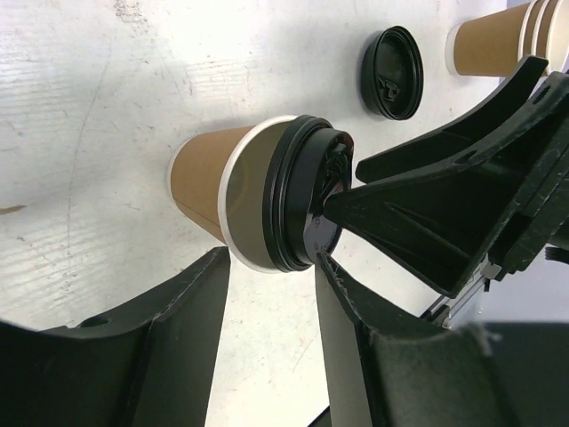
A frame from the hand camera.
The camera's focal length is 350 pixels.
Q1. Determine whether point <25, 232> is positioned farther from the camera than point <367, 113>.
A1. no

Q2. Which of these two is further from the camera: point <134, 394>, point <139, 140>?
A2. point <139, 140>

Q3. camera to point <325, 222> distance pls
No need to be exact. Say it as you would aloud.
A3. eight inches

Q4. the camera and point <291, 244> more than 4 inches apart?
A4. yes

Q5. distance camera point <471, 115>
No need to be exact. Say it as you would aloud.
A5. eight inches

